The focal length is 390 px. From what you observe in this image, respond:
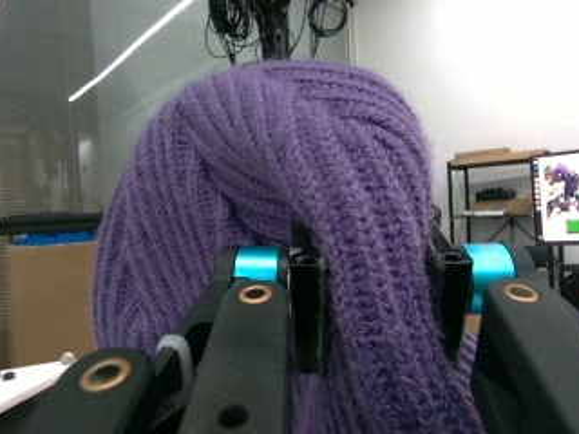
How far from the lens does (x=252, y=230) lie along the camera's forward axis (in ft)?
0.346

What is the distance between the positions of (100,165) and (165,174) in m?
2.574

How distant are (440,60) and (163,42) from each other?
7.237ft

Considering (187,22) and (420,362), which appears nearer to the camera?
(420,362)

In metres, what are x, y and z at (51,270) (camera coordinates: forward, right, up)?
(1.673, -0.959, -0.216)

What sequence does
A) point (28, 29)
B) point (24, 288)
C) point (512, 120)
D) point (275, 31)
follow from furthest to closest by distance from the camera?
point (512, 120) → point (28, 29) → point (24, 288) → point (275, 31)

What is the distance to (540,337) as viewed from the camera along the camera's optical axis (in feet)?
0.189

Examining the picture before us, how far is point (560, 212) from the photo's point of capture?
145.9 centimetres

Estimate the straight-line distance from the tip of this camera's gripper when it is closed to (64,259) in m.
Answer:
1.853

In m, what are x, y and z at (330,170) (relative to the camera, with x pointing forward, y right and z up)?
(0.085, 0.009, 0.010)

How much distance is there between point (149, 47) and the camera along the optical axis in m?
2.564

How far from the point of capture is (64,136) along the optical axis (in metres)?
2.314

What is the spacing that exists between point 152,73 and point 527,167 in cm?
277.1

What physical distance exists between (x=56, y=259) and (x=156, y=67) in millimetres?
1460

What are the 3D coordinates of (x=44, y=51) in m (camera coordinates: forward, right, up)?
(2.245, -1.327, 0.903)

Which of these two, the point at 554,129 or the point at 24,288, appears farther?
the point at 554,129

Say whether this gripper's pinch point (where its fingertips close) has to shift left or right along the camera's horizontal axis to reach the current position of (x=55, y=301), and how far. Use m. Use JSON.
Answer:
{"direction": "left", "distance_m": 0.971}

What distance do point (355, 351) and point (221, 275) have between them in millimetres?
32

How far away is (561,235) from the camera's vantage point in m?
1.462

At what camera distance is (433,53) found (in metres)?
3.298

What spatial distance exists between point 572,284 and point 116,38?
10.677ft

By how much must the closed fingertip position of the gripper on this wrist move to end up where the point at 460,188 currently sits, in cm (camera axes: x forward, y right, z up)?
(313.0, 144.3, 24.6)

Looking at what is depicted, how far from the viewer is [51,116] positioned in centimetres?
227.3

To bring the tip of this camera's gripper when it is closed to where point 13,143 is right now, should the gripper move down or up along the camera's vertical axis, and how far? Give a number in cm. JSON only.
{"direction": "up", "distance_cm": 39.1}

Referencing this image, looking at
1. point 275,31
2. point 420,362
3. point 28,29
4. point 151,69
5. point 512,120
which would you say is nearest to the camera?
point 420,362

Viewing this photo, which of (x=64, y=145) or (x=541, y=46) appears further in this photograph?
(x=541, y=46)

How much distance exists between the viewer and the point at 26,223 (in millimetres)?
1039
